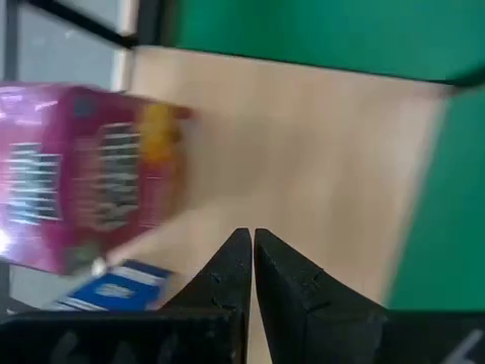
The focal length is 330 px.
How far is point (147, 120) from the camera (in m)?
0.17
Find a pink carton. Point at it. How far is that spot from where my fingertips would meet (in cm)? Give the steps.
Where the fingertips would meet: at (252, 242), depth ≈ 11.0 cm
Pink carton: at (78, 177), depth ≈ 12.5 cm
Forward = object depth - fingertip depth = 12.5 - 11.0 = 1.5 cm
Right of the fingertips ≈ -6.5 cm
Down from the fingertips ≈ -2.2 cm
Distance = sqrt(forward^2 + right^2 + down^2) = sqrt(1.5^2 + (-6.5)^2 + (-2.2)^2) = 7.0 cm
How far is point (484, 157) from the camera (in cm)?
21.5
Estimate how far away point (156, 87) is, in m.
0.23
